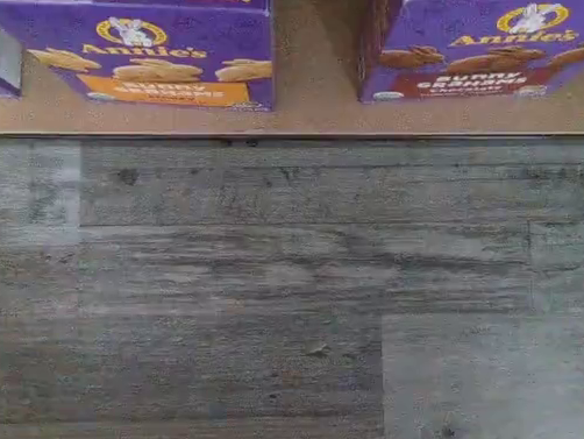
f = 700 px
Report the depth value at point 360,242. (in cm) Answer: about 58.2 centimetres
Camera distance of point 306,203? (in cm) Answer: about 58.4 centimetres
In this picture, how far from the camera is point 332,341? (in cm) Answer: about 57.4 centimetres
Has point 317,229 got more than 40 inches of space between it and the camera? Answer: nope
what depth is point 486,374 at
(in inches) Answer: about 22.6 inches
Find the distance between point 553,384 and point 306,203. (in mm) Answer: about 249 millimetres
